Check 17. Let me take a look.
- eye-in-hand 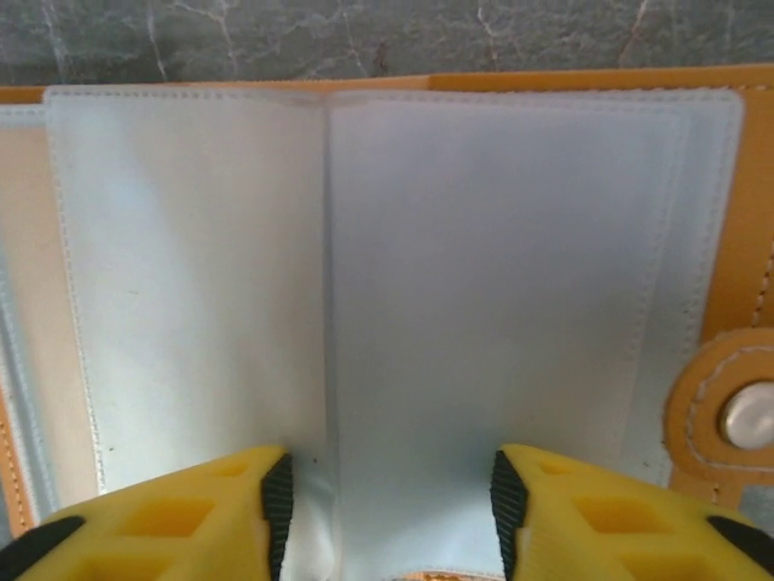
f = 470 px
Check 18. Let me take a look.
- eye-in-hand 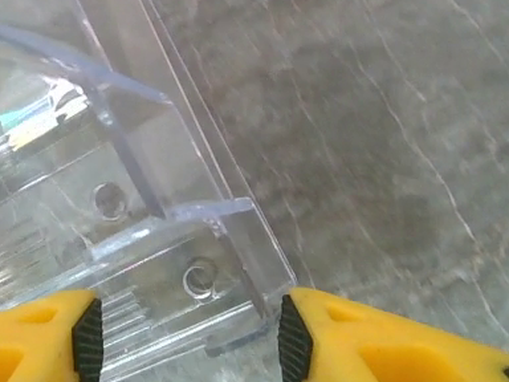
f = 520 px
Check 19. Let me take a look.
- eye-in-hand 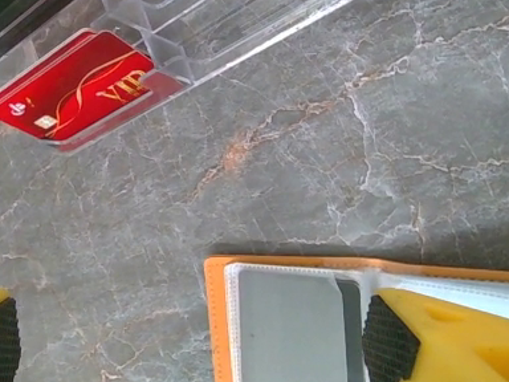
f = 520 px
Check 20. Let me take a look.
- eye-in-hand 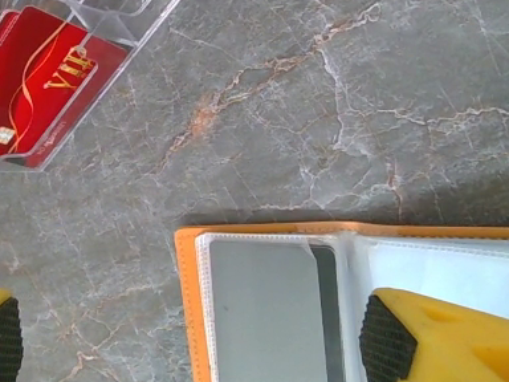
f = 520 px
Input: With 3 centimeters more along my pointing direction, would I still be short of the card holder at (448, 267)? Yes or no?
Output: yes
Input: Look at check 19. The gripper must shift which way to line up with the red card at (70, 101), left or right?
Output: I'm going with left.
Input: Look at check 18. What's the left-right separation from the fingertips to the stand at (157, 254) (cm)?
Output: That's 0.7 centimeters left.
